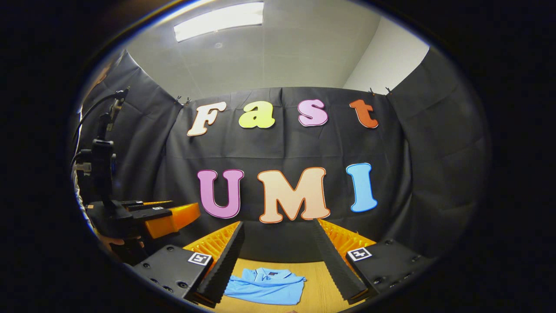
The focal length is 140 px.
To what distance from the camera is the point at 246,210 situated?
0.654 meters

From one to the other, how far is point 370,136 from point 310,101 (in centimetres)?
51.9

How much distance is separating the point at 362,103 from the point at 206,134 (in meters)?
1.207

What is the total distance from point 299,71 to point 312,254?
286.4 cm

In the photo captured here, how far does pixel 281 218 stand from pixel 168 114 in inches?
43.31

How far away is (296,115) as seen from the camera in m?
0.886

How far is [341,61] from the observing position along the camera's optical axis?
1.806m

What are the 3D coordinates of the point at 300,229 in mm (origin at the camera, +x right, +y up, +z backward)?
(109, -392, -603)

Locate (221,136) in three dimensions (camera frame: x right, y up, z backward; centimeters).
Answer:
(-34.6, 16.2, -78.2)

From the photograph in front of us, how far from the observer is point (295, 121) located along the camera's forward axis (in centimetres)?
87.2

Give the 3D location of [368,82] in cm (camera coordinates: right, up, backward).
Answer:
(147.7, 143.8, -158.2)

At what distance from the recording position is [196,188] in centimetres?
67.6

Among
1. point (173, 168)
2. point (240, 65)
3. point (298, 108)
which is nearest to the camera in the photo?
point (173, 168)

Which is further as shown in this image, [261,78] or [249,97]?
[261,78]

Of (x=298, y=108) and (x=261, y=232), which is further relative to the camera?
(x=298, y=108)

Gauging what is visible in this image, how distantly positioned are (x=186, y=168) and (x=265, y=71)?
227.9 centimetres

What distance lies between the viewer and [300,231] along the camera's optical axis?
1.966 feet

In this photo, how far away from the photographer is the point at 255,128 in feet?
2.706

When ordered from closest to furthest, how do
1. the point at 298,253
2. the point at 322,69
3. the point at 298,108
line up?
the point at 298,253, the point at 298,108, the point at 322,69

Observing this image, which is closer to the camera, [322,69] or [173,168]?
[173,168]

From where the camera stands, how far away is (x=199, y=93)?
2.239 m

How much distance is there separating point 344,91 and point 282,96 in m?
0.557

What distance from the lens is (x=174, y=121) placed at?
2.475 ft
